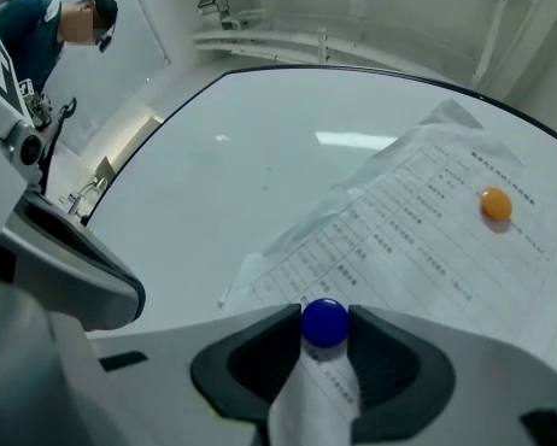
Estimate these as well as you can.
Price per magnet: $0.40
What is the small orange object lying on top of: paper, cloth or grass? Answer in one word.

Paper

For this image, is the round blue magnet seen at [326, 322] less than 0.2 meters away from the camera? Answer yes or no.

Yes

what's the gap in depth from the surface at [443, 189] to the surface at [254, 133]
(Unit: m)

0.124 meters

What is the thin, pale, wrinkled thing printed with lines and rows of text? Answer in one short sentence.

It is a printed sheet of paper.

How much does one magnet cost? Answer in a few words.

$0.40 per magnet

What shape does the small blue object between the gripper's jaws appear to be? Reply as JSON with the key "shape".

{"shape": "round"}

